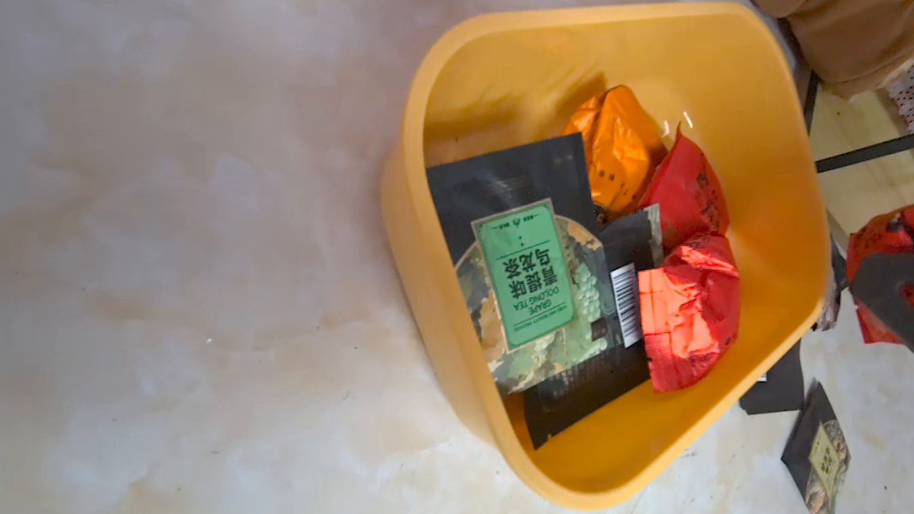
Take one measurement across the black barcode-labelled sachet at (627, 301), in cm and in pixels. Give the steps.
Real span ~ 3.5 cm
Edge pixels: (621, 267), (635, 342)
Apparent span = sqrt((635 - 621)**2 + (342 - 267)**2) = 76 px
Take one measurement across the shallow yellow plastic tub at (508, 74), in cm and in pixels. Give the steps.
Real span ~ 16.2 cm
Edge pixels: (554, 11), (666, 465)
Apparent span = sqrt((666 - 554)**2 + (465 - 11)**2) = 468 px
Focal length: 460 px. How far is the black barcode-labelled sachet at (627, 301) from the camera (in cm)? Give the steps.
Depth = focal length * real span / apparent span = 460 * 3.5 / 76 = 21.2 cm
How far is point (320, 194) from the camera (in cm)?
17.9
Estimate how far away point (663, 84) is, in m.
0.280
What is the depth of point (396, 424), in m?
0.189
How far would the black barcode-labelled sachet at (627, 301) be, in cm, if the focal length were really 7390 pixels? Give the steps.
Depth = focal length * real span / apparent span = 7390 * 3.5 / 76 = 340.3 cm
